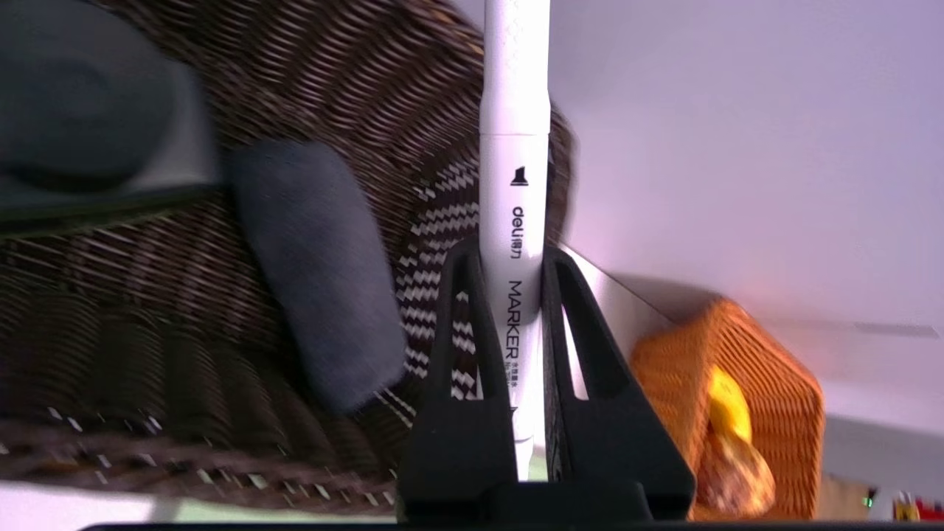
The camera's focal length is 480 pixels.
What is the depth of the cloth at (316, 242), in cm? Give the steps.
True span ≈ 12.0 cm
Opposite edges: (272, 140), (380, 389)
Span in pixels = √((380 - 272)² + (389 - 140)²) = 271 px
Distance = focal length · true span / span in pixels = 480 · 12.0 / 271 = 21.3 cm
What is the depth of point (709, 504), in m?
0.443
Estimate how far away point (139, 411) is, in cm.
14.3
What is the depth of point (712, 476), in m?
0.444
